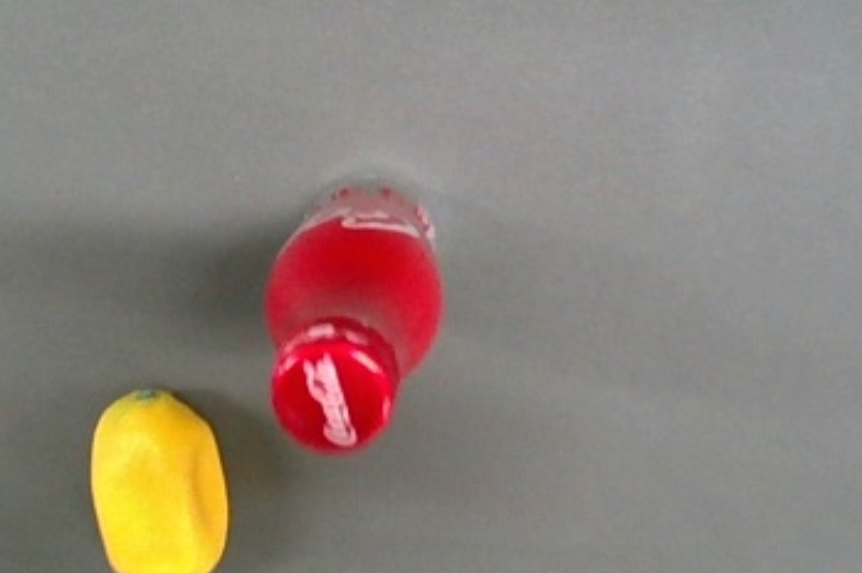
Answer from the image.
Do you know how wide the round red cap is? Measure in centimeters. 2.6
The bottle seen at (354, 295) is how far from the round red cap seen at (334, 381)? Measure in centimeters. 3.4
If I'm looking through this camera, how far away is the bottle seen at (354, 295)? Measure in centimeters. 22.9
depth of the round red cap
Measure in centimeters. 20.0
